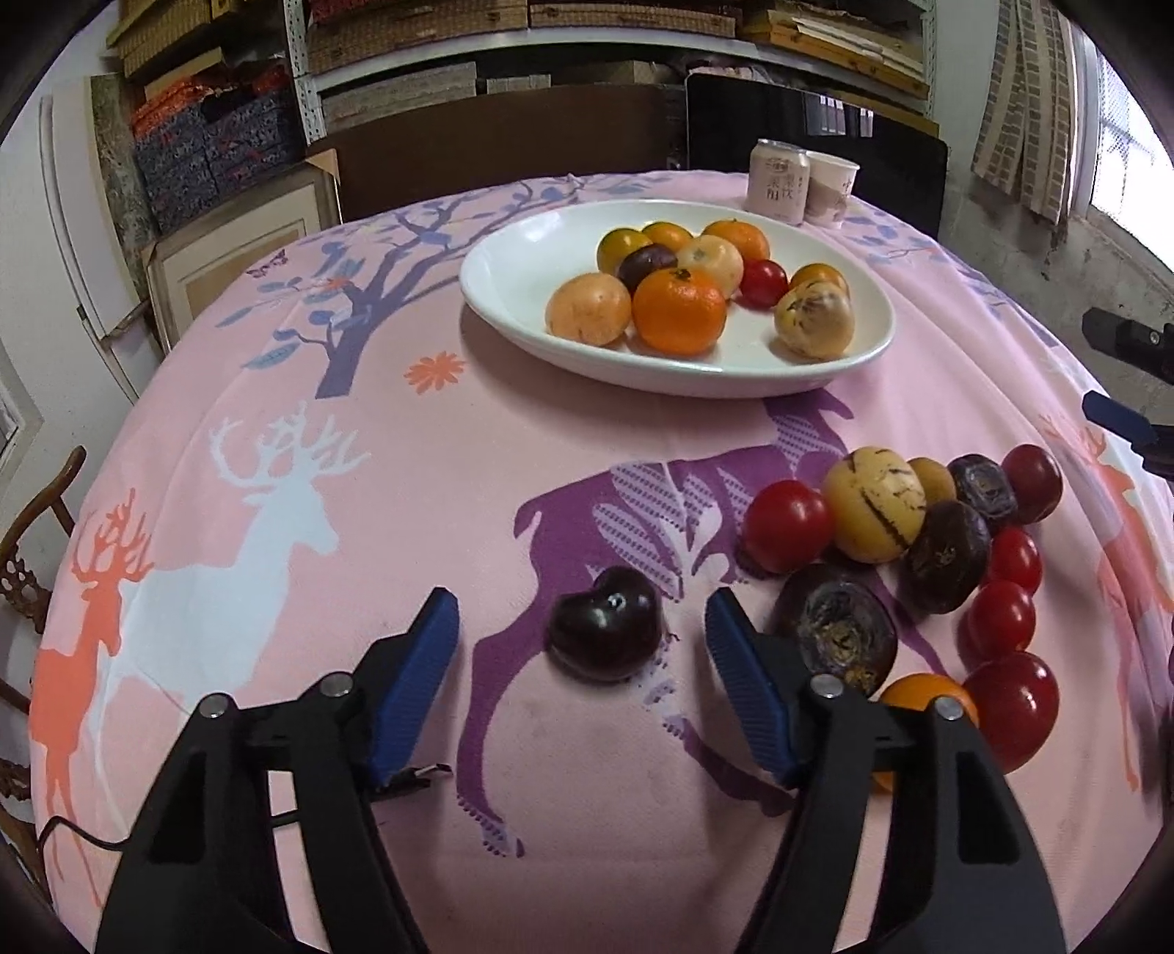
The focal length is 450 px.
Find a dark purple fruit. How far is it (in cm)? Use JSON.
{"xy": [606, 624], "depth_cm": 11.3}
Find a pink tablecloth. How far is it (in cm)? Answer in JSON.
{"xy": [412, 514], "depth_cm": 16.5}
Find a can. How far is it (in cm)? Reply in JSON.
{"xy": [776, 182], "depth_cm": 35.0}
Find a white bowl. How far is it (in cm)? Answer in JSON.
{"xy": [514, 294], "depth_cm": 24.4}
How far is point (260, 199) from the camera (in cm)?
73.7
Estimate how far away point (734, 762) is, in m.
0.104
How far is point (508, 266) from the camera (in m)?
0.257
